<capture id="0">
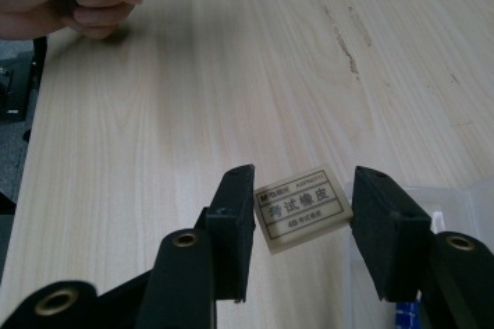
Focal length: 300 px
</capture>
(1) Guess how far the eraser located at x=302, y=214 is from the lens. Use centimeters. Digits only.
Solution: 8.9
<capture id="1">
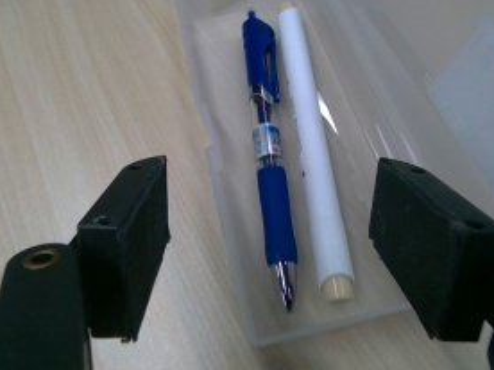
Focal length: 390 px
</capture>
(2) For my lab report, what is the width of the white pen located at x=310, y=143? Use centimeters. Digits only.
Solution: 1.1
